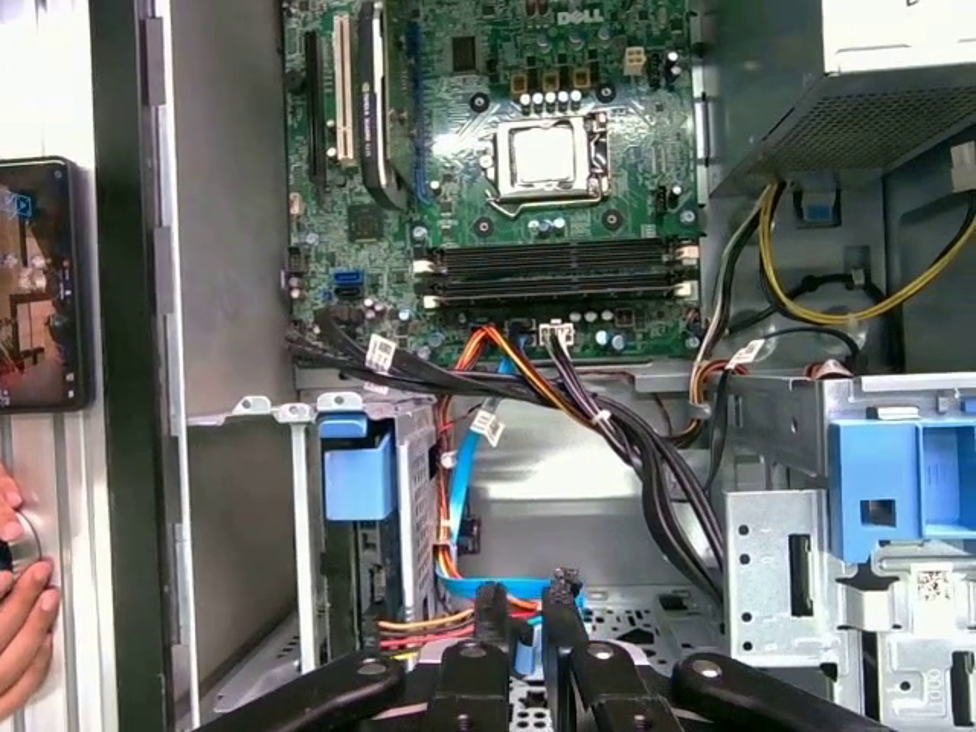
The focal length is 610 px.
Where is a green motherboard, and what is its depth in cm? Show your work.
Location: (493, 151)
Edge pixels: (290, 182), (696, 182)
Size in the image = 696 - 290 = 406 px
Actual size ≈ 24.3 cm
Distance = focal length · actual size / size in the image = 610 · 24.3 / 406 = 36.5 cm
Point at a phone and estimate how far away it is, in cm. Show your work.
Location: (41, 285)
Edge pixels: (45, 157), (45, 410)
Size in the image = 410 - 157 = 253 px
Actual size ≈ 16.5 cm
Distance = focal length · actual size / size in the image = 610 · 16.5 / 253 = 39.8 cm
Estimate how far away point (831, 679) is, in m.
0.21
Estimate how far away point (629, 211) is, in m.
0.35
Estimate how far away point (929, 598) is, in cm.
20.0
